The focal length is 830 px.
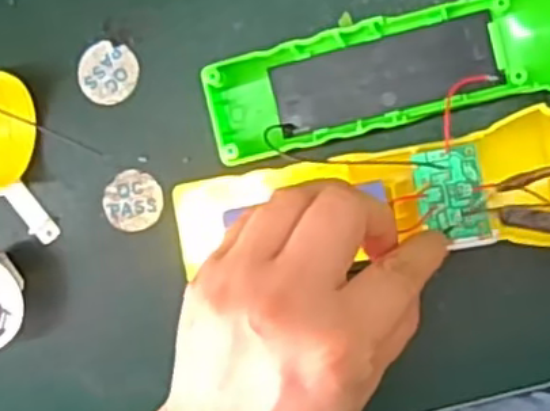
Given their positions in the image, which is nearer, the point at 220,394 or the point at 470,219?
the point at 220,394

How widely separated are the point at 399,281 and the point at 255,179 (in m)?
0.094

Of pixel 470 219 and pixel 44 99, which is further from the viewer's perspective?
pixel 44 99

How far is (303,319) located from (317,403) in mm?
27

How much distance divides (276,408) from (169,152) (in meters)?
0.144

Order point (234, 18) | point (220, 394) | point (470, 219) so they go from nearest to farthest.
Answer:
1. point (220, 394)
2. point (470, 219)
3. point (234, 18)

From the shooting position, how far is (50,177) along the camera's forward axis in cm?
37.4

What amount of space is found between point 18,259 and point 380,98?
17.6cm

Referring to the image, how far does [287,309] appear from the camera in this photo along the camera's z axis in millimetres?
249

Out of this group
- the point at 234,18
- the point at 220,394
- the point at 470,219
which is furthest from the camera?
the point at 234,18

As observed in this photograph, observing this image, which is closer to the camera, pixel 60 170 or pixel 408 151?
pixel 408 151

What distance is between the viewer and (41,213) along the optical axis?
1.224 ft

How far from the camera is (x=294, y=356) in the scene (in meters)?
0.248

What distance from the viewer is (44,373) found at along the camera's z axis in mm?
376

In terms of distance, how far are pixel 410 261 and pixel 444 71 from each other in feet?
0.304

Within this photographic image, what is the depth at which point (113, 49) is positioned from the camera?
36.4 cm

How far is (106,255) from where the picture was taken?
0.369 meters

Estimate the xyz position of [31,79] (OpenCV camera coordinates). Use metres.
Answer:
(-0.107, -0.056, 0.369)

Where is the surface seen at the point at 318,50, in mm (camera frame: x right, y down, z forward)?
(18, -63, 334)

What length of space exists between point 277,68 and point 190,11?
4.7 centimetres

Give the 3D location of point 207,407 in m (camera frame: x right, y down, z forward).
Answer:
(-0.022, 0.065, 0.268)

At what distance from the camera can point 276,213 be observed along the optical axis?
0.889 feet

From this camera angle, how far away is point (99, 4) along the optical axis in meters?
0.365
